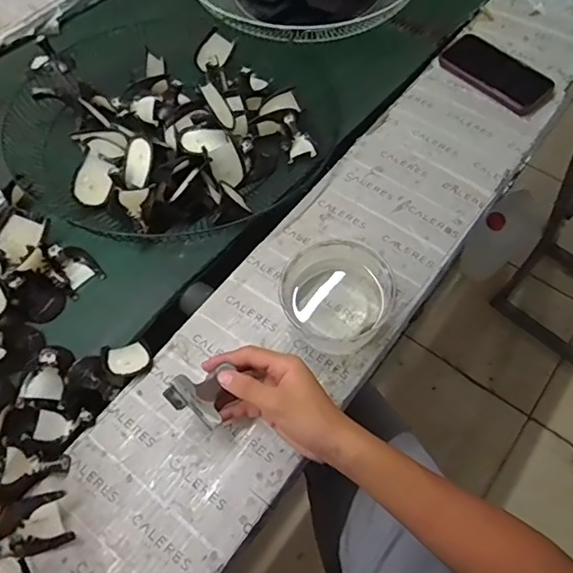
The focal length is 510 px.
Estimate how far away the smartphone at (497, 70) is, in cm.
75.2
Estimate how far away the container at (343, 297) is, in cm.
55.4
